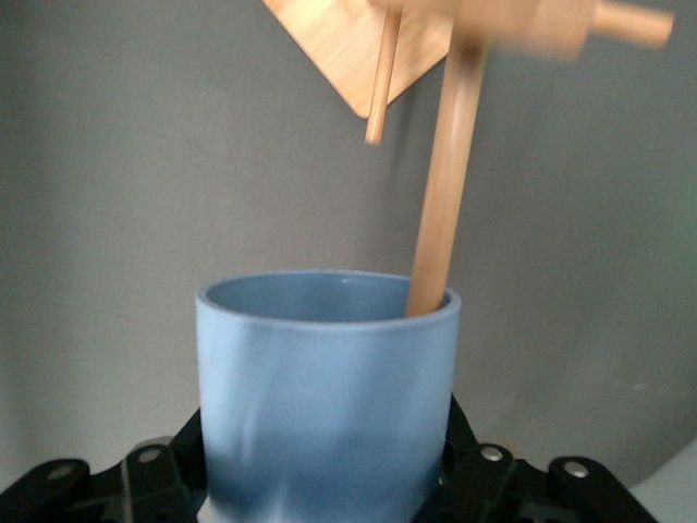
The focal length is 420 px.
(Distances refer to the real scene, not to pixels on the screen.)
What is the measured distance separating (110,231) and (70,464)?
17.25 inches

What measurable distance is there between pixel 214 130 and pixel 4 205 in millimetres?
259

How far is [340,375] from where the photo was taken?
93mm

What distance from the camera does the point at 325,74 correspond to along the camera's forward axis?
394 mm

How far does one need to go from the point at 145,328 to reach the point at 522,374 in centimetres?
53.8

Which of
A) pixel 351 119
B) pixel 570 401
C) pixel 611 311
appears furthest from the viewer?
pixel 570 401

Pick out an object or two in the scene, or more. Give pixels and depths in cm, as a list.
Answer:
- wooden rack (436,43): 37.3 cm
- cup (327,402): 9.4 cm

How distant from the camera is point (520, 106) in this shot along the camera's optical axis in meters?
0.413

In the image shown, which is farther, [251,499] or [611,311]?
[611,311]

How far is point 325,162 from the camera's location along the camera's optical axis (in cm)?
44.2

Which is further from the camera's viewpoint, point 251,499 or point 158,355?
point 158,355

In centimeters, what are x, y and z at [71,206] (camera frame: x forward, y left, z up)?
(46.5, 31.2, 6.3)

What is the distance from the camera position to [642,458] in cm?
74.3

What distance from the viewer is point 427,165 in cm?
44.5

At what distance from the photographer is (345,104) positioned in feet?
1.347

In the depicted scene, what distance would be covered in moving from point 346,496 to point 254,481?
0.023m

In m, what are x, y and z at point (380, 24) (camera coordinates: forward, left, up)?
(0.365, -0.025, 0.208)

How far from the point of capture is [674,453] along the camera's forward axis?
739 mm
